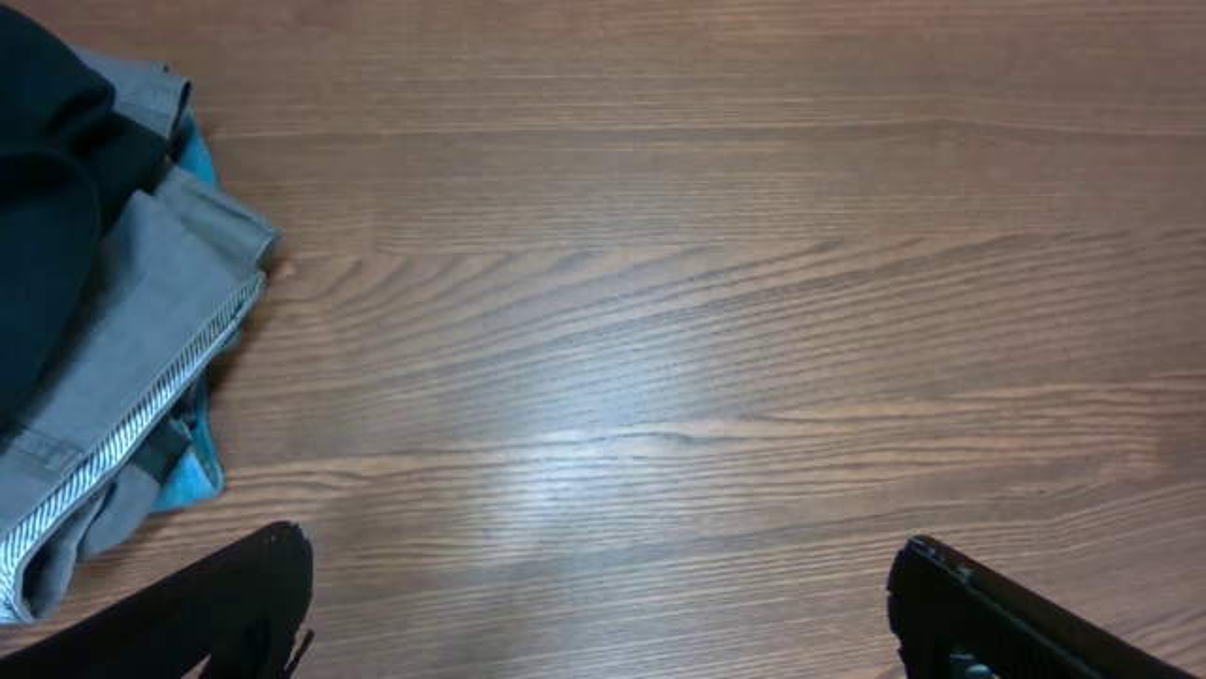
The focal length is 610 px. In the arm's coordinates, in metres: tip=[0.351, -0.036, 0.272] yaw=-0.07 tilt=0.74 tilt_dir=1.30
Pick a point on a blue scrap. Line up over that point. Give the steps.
Blue scrap: pixel (189, 480)
Going straight down, the gripper lands at: (515, 522)
Offset right in the picture ≈ -0.166 m
Offset up in the picture ≈ 0.019 m
Picture right, in the arm's axes = (cos(yaw), sin(yaw)) = (cos(-0.07), sin(-0.07)) = (0.998, -0.070)
Picture up, in the arm's axes = (-sin(yaw), cos(yaw)) = (0.070, 0.998)
Move = offset right * picture right + offset up * picture up = -0.166 * (0.998, -0.070) + 0.019 * (0.070, 0.998) = (-0.164, 0.031) m
Target = tip + move = (0.351, -0.036) + (-0.164, 0.031) = (0.187, -0.005) m
Length of the move = sqrt((-0.164)^2 + 0.031^2) = 0.167 m
Lined up before the move (within 0.02 m)? 0.167 >= 0.02, so no
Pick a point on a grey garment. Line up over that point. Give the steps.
Grey garment: pixel (132, 359)
Going straight down, the gripper lands at: (515, 522)
Offset right in the picture ≈ -0.177 m
Offset up in the picture ≈ 0.070 m
Picture right, in the arm's axes = (cos(yaw), sin(yaw)) = (cos(-0.07), sin(-0.07)) = (0.998, -0.070)
Picture up, in the arm's axes = (-sin(yaw), cos(yaw)) = (0.070, 0.998)
Move = offset right * picture right + offset up * picture up = -0.177 * (0.998, -0.070) + 0.070 * (0.070, 0.998) = (-0.172, 0.082) m
Target = tip + move = (0.351, -0.036) + (-0.172, 0.082) = (0.179, 0.046) m
Length of the move = sqrt((-0.172)^2 + 0.082^2) = 0.191 m
Lined up before the move (within 0.02 m)? 0.191 >= 0.02, so no
